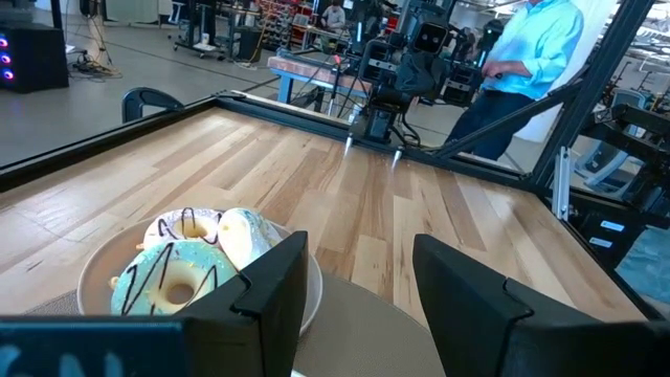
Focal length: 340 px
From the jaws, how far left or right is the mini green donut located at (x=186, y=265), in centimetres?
left 11.8 centimetres
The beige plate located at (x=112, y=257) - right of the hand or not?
no
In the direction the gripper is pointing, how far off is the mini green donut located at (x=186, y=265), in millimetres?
approx. 112 millimetres
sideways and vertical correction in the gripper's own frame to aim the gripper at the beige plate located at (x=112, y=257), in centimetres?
left 19.5 centimetres, then down 8.9 centimetres
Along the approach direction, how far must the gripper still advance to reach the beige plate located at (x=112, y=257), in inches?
approx. 5.6 inches
